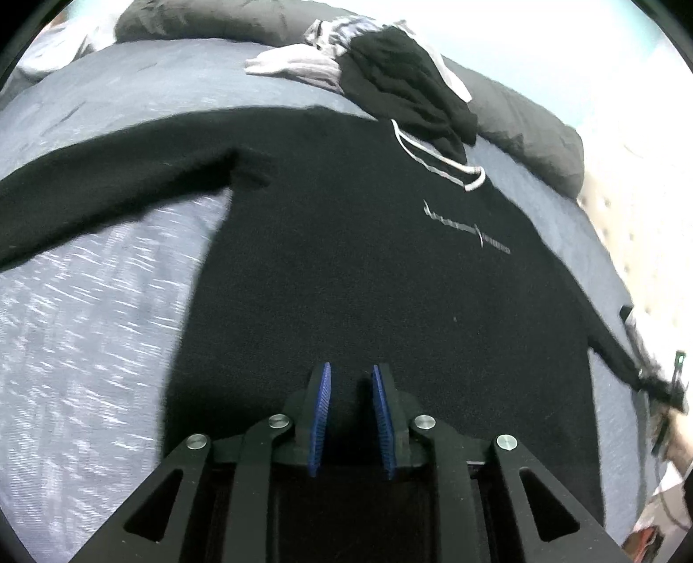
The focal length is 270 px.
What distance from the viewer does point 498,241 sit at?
0.954 feet

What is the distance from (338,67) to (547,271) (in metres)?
0.503

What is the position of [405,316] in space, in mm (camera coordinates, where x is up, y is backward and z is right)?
(-22, -166, 36)

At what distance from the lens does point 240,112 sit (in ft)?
0.644

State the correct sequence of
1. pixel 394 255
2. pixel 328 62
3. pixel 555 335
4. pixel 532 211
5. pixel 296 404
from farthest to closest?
pixel 532 211, pixel 328 62, pixel 555 335, pixel 394 255, pixel 296 404

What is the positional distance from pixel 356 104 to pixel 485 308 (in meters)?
0.387

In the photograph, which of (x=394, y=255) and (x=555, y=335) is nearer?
(x=394, y=255)

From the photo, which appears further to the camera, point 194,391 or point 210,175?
point 210,175

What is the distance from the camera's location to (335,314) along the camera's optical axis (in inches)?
5.78

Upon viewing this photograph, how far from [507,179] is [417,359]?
0.623 m

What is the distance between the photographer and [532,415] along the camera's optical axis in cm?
16.2

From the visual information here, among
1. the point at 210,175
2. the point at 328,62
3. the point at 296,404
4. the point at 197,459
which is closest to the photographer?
the point at 197,459

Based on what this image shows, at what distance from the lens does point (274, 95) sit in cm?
31.2

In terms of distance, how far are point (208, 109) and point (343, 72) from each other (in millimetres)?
306

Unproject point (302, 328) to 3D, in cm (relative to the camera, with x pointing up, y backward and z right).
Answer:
(-2.3, -13.5, -2.2)

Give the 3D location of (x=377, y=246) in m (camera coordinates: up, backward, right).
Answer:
(0.024, -0.188, 0.021)

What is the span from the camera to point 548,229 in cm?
50.4

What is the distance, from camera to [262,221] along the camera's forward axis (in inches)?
6.12

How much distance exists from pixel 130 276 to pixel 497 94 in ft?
3.451

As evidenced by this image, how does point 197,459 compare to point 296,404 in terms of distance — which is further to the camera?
point 296,404

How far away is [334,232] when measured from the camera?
0.175m

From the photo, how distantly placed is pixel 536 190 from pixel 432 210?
2.313ft

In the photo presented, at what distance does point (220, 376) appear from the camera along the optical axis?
0.106 meters
